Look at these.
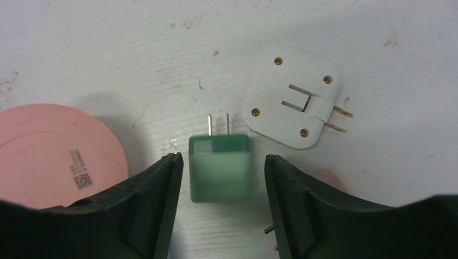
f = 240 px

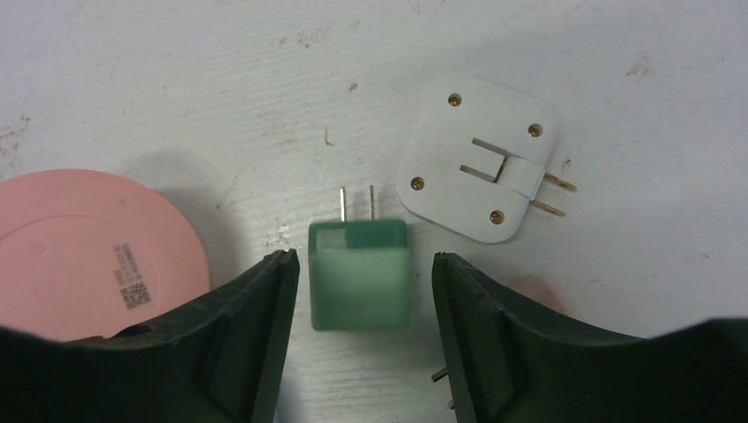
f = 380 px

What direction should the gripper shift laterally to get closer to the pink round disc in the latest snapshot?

Left.

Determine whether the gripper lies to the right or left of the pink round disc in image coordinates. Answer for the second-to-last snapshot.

Right.

